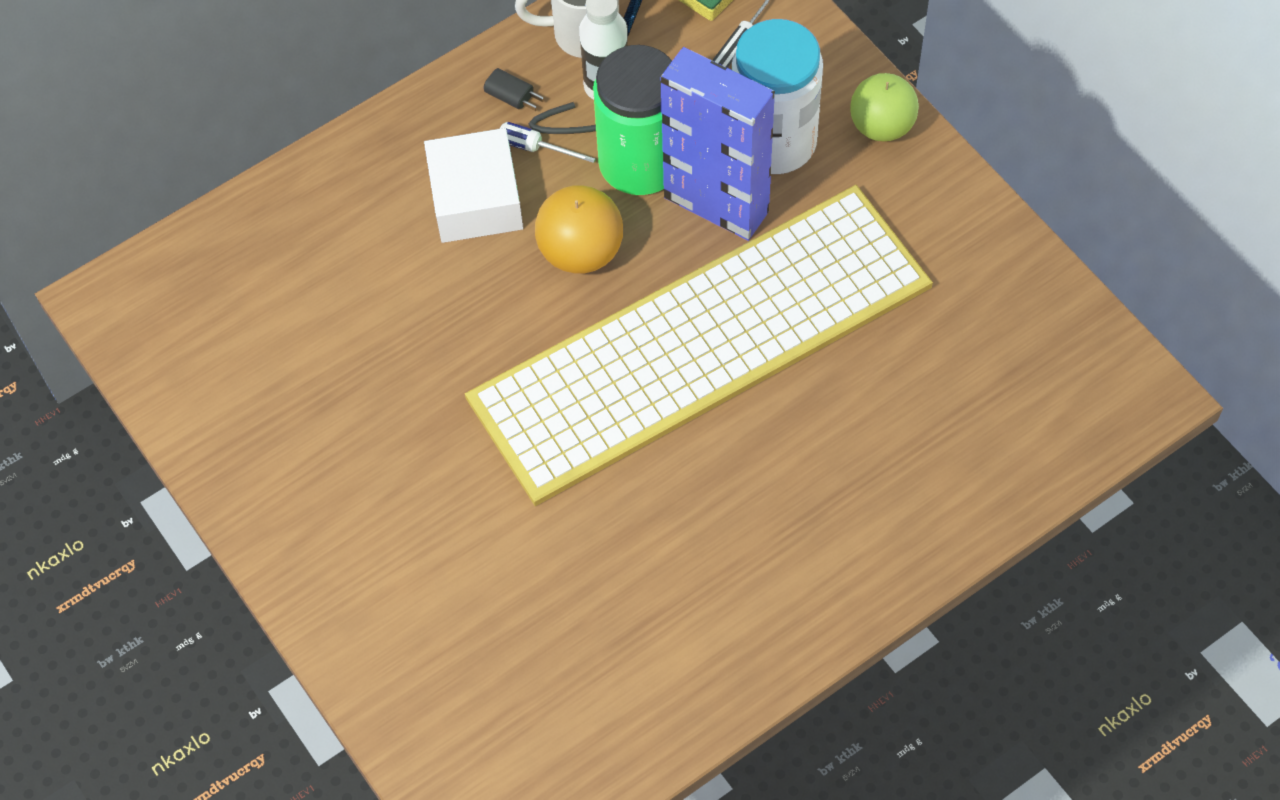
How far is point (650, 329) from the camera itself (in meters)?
2.060

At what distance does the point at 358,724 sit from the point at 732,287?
537 millimetres

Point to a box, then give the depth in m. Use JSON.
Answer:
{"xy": [473, 185], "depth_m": 2.098}

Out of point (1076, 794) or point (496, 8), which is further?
point (496, 8)

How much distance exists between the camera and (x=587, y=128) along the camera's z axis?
2177 mm

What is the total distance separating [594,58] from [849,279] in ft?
1.085

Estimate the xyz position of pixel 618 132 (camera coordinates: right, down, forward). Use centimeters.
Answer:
(-2.0, -24.9, 205.2)

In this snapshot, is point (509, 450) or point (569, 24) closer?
point (509, 450)

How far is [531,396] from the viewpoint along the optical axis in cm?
202.7

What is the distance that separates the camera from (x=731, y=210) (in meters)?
2.089

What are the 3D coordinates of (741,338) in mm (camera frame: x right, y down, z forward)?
(95, -57, 2050)

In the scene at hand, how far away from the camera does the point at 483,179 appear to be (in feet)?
6.894

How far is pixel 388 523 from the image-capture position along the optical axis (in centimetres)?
199.0

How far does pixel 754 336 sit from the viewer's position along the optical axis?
2.051 metres

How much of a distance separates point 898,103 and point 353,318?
56.2 cm

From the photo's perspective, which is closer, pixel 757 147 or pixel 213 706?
pixel 757 147

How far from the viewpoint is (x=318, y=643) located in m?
1.938

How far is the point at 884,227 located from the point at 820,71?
165 millimetres
